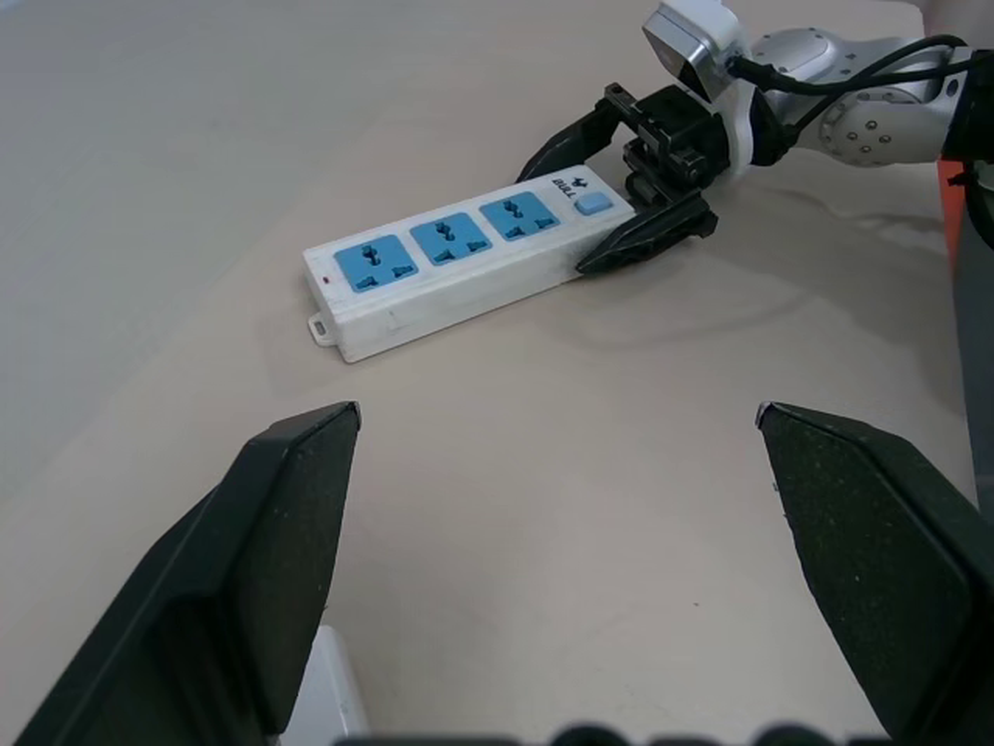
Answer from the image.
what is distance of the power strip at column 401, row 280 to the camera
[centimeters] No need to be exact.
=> 30
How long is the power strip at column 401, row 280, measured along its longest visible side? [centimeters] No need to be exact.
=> 18
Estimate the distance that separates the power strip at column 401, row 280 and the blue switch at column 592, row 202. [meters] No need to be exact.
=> 0.12
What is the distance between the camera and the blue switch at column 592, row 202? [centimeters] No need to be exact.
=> 34
